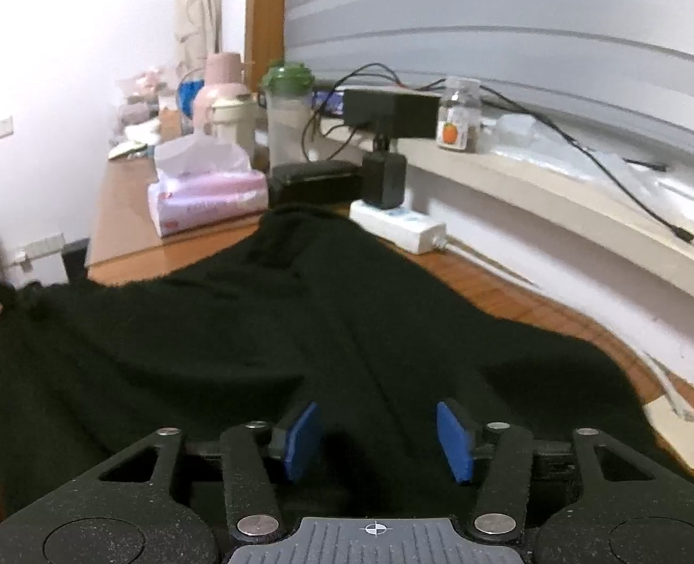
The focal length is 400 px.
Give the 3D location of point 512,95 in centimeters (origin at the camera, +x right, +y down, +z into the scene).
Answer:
(20.1, -23.8, 44.0)

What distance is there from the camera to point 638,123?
0.309 meters

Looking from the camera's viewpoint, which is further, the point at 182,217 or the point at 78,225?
the point at 78,225

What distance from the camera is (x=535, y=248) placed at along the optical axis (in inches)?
15.39

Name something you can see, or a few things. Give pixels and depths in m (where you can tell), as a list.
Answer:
- garment (260, 329)
- jar (458, 114): 0.411 m

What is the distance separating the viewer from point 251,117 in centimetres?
71.9

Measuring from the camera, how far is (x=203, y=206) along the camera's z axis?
19.84 inches

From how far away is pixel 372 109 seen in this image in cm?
50.4

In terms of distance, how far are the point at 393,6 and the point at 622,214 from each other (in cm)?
54.5

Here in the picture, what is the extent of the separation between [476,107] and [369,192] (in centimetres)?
16.8

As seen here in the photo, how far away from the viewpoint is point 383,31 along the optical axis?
62.5 centimetres

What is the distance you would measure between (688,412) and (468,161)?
320 mm

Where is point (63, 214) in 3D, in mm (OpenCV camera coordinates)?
(-1294, -329, 1494)

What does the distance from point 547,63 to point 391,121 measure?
207 millimetres

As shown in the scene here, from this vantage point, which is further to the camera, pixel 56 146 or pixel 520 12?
pixel 56 146

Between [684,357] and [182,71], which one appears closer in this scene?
[684,357]

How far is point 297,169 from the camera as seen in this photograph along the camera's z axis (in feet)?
1.850

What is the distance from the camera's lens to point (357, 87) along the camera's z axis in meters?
0.543
